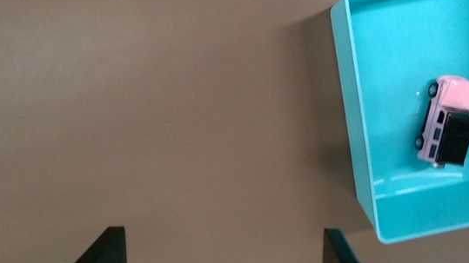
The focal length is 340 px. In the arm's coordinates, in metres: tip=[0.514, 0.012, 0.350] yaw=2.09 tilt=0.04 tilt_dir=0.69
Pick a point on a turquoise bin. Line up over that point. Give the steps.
Turquoise bin: pixel (413, 28)
Where the gripper would land: (239, 120)
Offset right in the image ≈ 0.247 m
Offset up in the image ≈ 0.128 m
Image right, in the arm's axes = (cos(yaw), sin(yaw)) = (cos(2.09), sin(2.09)) = (-0.496, 0.868)
Image up, in the arm's axes = (-sin(yaw), cos(yaw)) = (-0.868, -0.496)
Move = offset right × image right + offset up × image up = 0.247 × (-0.496, 0.868) + 0.128 × (-0.868, -0.496) = (-0.234, 0.151) m
New position = tip + move = (0.514, 0.012) + (-0.234, 0.151) = (0.280, 0.163) m
Distance to move = √((-0.234)² + 0.151²) = 0.278 m
Lined up before the move (within 0.02 m)? 0.278 ≥ 0.02, so no
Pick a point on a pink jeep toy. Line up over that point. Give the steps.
Pink jeep toy: pixel (442, 143)
Where the gripper would land: (239, 120)
Offset right in the image ≈ 0.273 m
Offset up in the image ≈ -0.027 m
Image right, in the arm's axes = (cos(yaw), sin(yaw)) = (cos(2.09), sin(2.09)) = (-0.496, 0.868)
Image up, in the arm's axes = (-sin(yaw), cos(yaw)) = (-0.868, -0.496)
Move = offset right × image right + offset up × image up = 0.273 × (-0.496, 0.868) + (-0.027) × (-0.868, -0.496) = (-0.112, 0.250) m
New position = tip + move = (0.514, 0.012) + (-0.112, 0.250) = (0.402, 0.262) m
Distance to move = √((-0.112)² + 0.250²) = 0.274 m
Lined up before the move (within 0.02 m)? 0.274 ≥ 0.02, so no
